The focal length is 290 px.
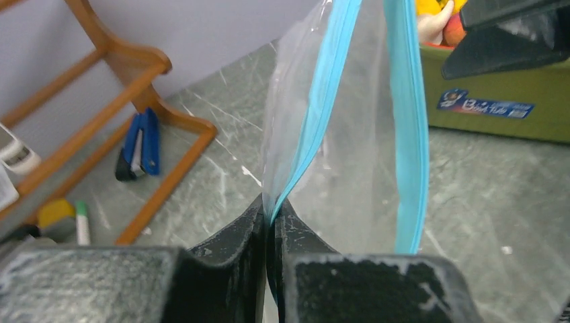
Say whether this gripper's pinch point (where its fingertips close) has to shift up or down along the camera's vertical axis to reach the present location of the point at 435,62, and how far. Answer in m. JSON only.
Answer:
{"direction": "up", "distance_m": 0.153}

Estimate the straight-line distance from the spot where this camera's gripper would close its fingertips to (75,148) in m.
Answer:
0.313

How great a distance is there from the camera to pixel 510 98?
39.5cm

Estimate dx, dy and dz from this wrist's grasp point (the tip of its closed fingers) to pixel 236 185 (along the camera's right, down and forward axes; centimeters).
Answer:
(-7.2, 1.8, 32.5)

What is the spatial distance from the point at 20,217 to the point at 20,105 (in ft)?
0.651

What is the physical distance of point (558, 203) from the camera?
0.402 meters

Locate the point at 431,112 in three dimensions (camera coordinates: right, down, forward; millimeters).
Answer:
(232, -80, 455)

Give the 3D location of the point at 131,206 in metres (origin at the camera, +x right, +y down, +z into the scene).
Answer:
(-0.247, 0.070, 0.466)

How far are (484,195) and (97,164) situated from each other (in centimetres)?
63.8

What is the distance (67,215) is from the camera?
1.398 ft

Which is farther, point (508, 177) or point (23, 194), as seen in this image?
point (508, 177)

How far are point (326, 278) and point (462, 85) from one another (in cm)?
45.8

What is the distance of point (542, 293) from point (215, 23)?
2.275 feet

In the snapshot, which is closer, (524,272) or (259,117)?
(524,272)

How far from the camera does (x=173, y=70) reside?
2.006 feet

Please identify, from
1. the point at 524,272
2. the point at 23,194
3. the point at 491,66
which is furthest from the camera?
the point at 524,272

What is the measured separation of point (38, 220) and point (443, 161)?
63.1 cm

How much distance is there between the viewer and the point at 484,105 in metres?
0.416

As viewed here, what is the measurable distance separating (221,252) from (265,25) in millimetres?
717

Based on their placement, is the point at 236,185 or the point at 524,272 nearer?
the point at 524,272

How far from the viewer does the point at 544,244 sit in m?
0.372

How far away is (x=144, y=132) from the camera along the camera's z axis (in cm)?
49.9

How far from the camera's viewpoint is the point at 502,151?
46.3cm

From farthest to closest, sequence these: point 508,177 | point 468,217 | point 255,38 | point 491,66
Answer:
1. point 255,38
2. point 508,177
3. point 468,217
4. point 491,66

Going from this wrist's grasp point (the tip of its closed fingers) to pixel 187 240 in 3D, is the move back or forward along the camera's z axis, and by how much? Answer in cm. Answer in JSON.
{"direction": "forward", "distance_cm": 27.5}

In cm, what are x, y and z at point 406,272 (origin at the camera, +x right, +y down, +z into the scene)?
(1.4, 1.2, 3.2)

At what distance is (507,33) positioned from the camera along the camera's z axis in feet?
0.670
